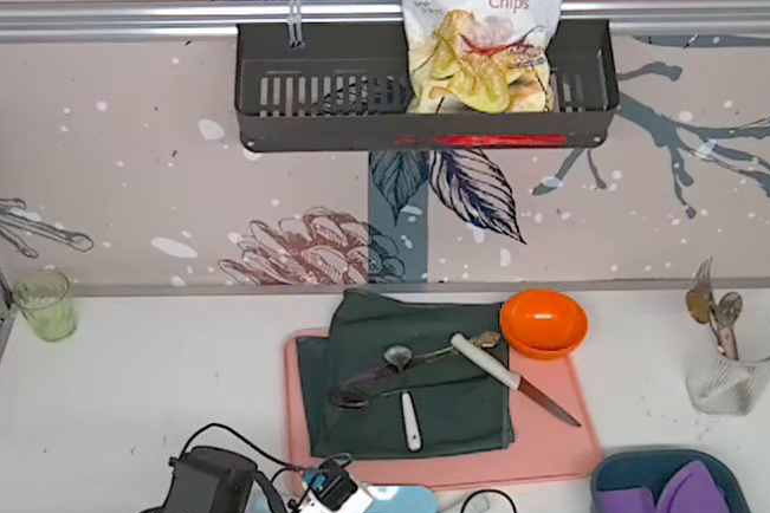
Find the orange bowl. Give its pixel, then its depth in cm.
(534, 323), 113.1 cm
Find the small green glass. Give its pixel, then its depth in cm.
(44, 296), 118.6 cm
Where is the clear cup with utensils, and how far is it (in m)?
(716, 376), 1.033 m
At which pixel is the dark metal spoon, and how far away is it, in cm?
(355, 393), 110.2 cm
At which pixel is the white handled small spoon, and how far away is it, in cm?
(411, 422), 107.3 cm
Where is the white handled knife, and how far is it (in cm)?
(464, 346), 113.9 cm
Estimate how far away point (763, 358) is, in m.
1.033
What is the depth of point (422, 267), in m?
1.254
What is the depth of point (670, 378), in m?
1.124
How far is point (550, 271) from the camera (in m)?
1.254
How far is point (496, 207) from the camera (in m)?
1.204
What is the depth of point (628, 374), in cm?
112.7
